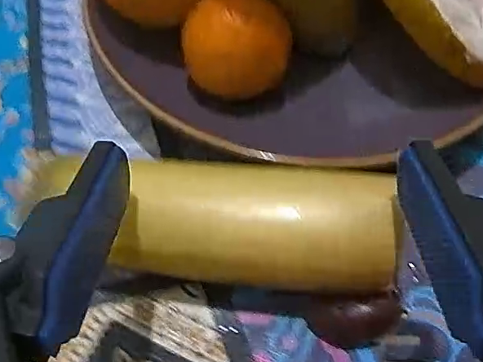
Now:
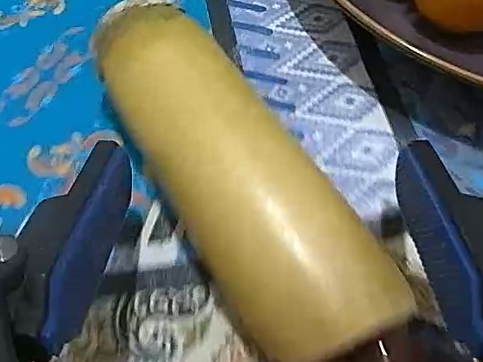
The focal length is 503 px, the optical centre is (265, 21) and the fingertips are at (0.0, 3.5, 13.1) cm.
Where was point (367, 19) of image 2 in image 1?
[136, 94]
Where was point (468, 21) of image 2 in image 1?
[234, 89]
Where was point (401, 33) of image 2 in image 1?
[167, 105]
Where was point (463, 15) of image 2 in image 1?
[227, 84]
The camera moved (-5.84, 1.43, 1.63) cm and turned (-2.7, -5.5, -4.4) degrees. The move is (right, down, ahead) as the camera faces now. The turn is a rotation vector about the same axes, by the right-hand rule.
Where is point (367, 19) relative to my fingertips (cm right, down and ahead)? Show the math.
In image 1: (136, 94)
Lens distortion: small
Corrected for the turn = (136, 94) rotated by (2.7, 5.5, 4.4) degrees = (183, 61)
Parallax in x = 183 - 367 = -184 px
Pixels from centre = 183 - 265 = -82 px
Depth = (focal length * move right - pixels from centre * move ahead) / parallax = (503 * (-5.84) - (-82) * 1.63) / (-184) = (-2937.52 - (-133.66)) / (-184) = -2803.86 / (-184) = 15.2 cm
Right of the camera = (x - centre x) * depth / focal length = (367 - 265) * 15.2 / 503 = 3.1 cm
Down from the camera = (y - centre y) * depth / focal length = (19 - 21) * 15.2 / 503 = -0.1 cm
Offset = (right, down, depth) - fingertips = (3.1, -0.1, 15.2) - (0.0, 3.5, 13.1) = (3.1, -3.6, 2.1) cm
Between the fingers? no
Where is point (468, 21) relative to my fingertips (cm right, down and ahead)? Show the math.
In image 1: (234, 89)
Lens distortion: large, but it has little effect on this depth
Corrected for the turn = (234, 89) rotated by (2.7, 5.5, 4.4) degrees = (278, 64)
Parallax in x = 278 - 468 = -190 px
Pixels from centre = 278 - 265 = 13 px
Depth = (focal length * move right - pixels from centre * move ahead) / parallax = (503 * (-5.84) - 13 * 1.63) / (-190) = (-2937.52 - 21.19) / (-190) = -2958.71 / (-190) = 15.6 cm
Right of the camera ~ 6.7 cm
Down from the camera ~ 0.0 cm
Offset = (right, down, depth) - fingertips = (6.7, 0.0, 15.6) - (0.0, 3.5, 13.1) = (6.7, -3.5, 2.5) cm
Between the fingers? no
